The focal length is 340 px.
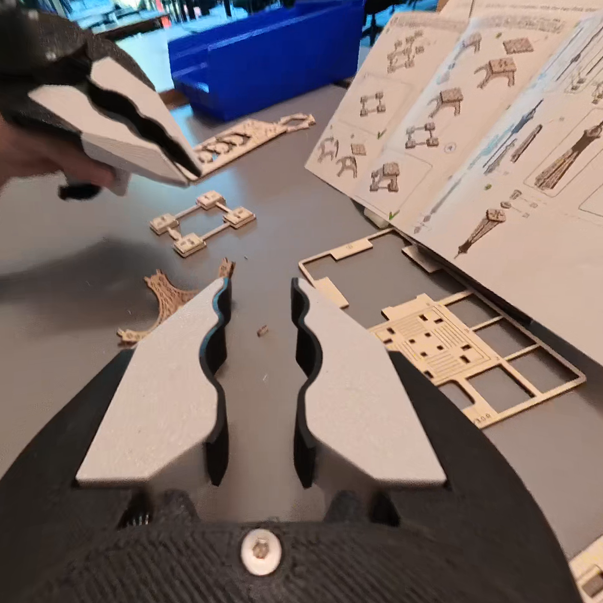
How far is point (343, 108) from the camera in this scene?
38.6cm

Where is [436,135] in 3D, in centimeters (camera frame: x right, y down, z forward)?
(10.4, -13.1, 29.4)

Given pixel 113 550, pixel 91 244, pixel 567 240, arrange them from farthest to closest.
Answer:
1. pixel 91 244
2. pixel 567 240
3. pixel 113 550

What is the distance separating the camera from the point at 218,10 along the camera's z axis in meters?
4.766

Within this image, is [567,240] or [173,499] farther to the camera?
[567,240]

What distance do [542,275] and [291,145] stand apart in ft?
1.154

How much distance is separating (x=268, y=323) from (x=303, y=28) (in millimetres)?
525

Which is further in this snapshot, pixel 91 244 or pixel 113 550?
pixel 91 244

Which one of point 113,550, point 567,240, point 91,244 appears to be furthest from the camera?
point 91,244

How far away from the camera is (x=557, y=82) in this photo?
239mm

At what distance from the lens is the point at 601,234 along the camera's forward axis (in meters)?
0.198

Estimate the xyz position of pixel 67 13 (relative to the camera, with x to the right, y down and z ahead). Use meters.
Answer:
(-2.960, -3.604, 4.085)

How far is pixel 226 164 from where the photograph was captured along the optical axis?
450 mm

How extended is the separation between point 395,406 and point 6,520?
7.6cm

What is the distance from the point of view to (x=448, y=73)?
305mm

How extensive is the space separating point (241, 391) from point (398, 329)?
0.106 meters

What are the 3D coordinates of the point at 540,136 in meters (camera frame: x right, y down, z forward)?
(0.142, -0.100, 0.233)

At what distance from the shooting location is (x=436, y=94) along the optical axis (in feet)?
1.007

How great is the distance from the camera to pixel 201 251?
0.316 meters

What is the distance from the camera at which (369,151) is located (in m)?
0.350

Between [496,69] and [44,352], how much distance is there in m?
0.399

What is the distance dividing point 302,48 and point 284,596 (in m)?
0.680
